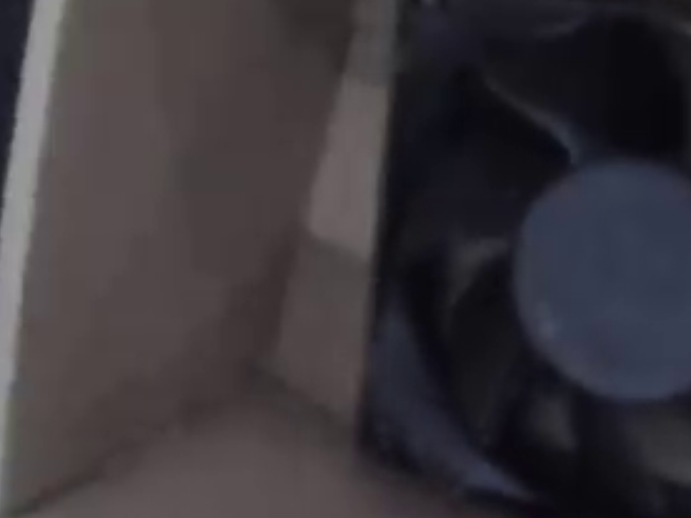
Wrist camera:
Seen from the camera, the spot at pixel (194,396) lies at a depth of 28 cm.
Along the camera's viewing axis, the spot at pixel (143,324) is 25 cm out.
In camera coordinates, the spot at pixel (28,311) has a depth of 22 cm.
